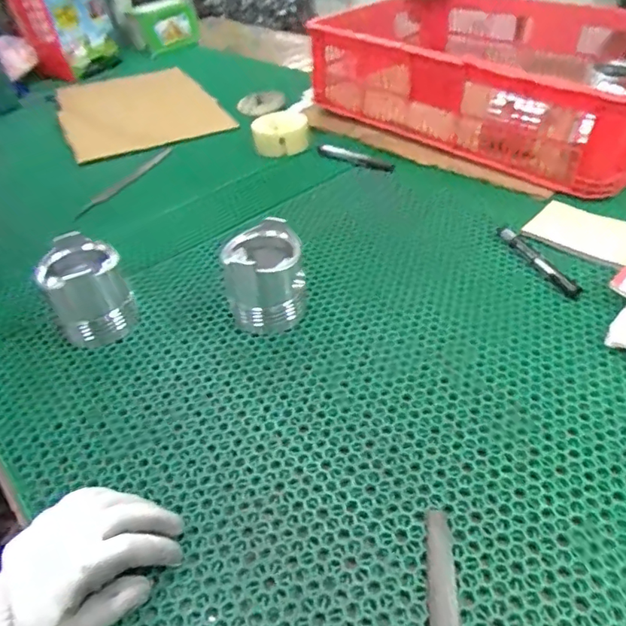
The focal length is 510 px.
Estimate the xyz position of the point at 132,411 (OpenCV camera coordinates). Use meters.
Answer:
(-0.170, 0.093, 0.477)

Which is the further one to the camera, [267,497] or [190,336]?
[190,336]

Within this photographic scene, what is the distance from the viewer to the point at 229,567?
372 mm

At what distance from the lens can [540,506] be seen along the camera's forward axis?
39.2 centimetres

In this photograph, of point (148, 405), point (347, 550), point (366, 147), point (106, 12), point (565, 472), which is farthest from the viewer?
point (106, 12)

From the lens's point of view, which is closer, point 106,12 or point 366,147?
point 366,147

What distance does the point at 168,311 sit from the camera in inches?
22.59

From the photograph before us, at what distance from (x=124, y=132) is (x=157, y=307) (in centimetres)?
61.7

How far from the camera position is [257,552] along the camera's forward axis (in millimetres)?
379

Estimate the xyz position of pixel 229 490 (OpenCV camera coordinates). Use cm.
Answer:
(-6.8, 14.6, 41.6)

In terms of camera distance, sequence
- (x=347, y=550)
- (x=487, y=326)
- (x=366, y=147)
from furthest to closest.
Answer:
(x=366, y=147) > (x=487, y=326) > (x=347, y=550)

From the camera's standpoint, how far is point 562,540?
0.372 m

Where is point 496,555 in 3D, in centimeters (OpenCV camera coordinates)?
(13.3, 17.6, 36.8)

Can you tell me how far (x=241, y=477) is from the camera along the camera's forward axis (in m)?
0.423

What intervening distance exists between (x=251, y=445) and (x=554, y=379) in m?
0.292

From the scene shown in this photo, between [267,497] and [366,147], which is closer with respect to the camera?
[267,497]

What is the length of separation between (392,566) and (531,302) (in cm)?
33.7

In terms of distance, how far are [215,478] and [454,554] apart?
195mm

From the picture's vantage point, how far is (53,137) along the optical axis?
99.4 centimetres

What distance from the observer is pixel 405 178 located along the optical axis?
780 mm

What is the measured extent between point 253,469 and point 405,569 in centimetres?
14.4

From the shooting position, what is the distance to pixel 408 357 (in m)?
0.517

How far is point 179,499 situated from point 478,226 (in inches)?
19.50
